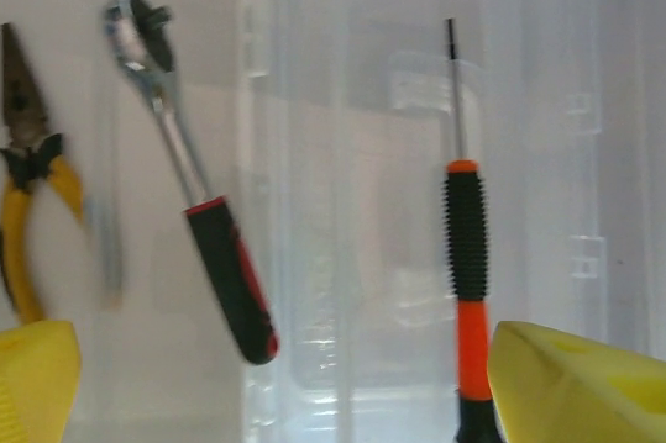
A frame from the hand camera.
### Which way does the orange-and-black screwdriver at <466, 209> slide in the picture if it's pulled away from the red-and-black handle at <215, 231>, right or left? Return JSON.
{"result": "right"}

### If the red-and-black handle at <215, 231> rolls and bumps the orange-and-black screwdriver at <466, 209>, does the orange-and-black screwdriver at <466, 209> get pushed left or right as the camera sees it? Return JSON.
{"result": "right"}

### With the gripper at the image centre, which of its sides is less likely to bump the yellow-handled pliers at <35, 151>, left or right? Return JSON.
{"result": "right"}

### To make the yellow-handled pliers at <35, 151> as far from the camera as the orange-and-black screwdriver at <466, 209>, which way would the yellow-handled pliers at <35, 151> need to move, away from the camera or toward the camera? Return JSON.
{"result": "toward the camera"}

